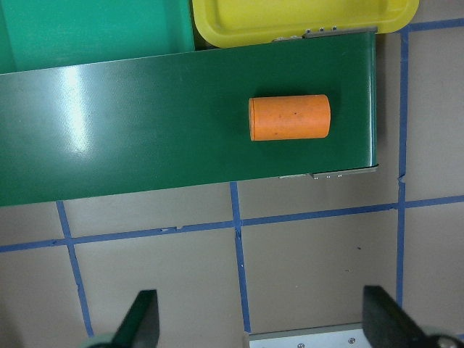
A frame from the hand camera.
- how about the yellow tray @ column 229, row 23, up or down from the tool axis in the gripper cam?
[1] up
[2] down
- 1
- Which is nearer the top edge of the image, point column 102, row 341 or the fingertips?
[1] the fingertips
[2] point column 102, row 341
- 1
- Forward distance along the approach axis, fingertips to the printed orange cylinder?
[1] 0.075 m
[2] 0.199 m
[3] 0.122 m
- 2
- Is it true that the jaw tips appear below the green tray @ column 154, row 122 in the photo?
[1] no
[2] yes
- 2
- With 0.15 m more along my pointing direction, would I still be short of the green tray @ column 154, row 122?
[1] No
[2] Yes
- 2
